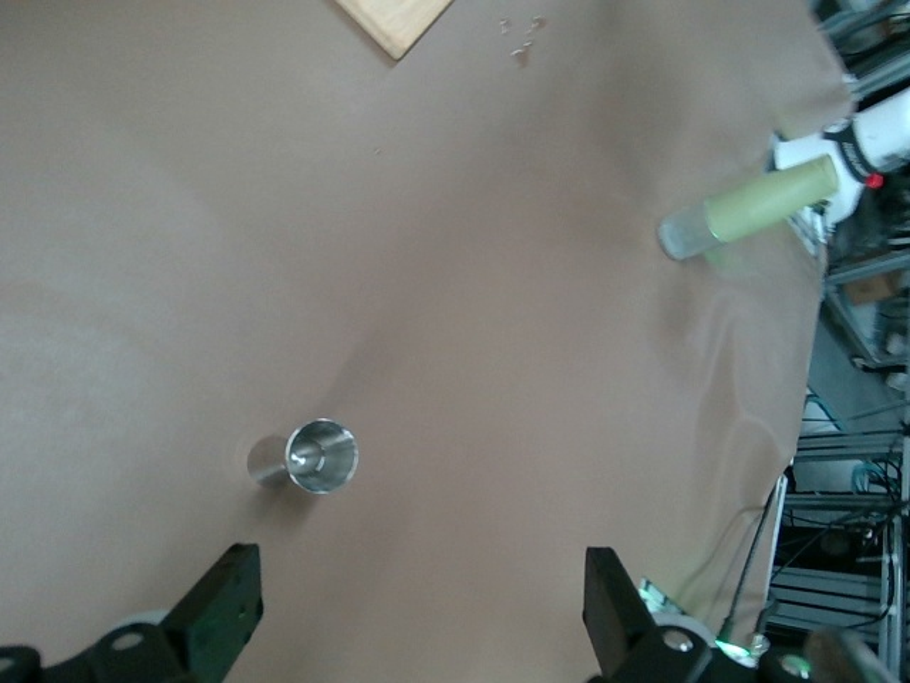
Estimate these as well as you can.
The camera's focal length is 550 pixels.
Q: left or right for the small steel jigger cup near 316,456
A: Left.
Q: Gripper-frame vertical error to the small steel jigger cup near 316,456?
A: 31 mm down.
